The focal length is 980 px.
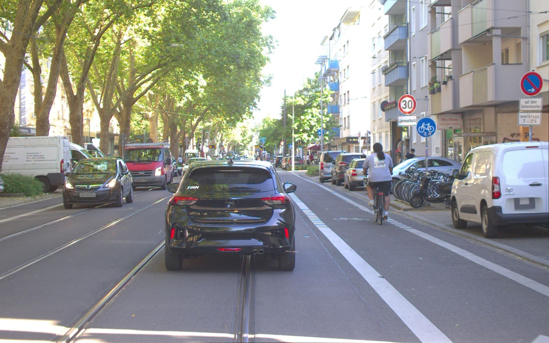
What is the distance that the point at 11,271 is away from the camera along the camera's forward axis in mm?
12805

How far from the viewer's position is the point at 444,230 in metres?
20.5

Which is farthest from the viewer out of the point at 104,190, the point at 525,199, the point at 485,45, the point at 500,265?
the point at 485,45

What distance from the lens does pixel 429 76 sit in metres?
60.3

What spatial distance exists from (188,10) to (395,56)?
24.0m

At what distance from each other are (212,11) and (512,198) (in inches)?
1680

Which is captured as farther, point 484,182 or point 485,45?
point 485,45

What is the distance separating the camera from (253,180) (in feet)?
40.6

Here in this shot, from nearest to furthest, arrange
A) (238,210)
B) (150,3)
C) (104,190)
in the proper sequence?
(238,210) → (104,190) → (150,3)

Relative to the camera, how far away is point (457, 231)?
20.9m

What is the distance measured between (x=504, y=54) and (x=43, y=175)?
63.2 feet

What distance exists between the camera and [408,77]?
68821 millimetres

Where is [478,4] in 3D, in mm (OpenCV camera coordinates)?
(8547, -6774, 40750)

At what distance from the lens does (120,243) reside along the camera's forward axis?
1647 cm

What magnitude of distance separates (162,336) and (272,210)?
392 cm

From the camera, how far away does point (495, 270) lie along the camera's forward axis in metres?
13.4

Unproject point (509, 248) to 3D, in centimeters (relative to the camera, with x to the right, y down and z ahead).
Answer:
(401, 136, 1659)

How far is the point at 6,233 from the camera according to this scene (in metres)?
19.1

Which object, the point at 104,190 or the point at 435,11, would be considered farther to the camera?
the point at 435,11

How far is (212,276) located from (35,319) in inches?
135

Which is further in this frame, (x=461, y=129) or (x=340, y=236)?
(x=461, y=129)

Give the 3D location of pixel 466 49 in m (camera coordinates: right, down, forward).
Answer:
(8.87, -5.40, 44.90)

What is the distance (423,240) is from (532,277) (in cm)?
543
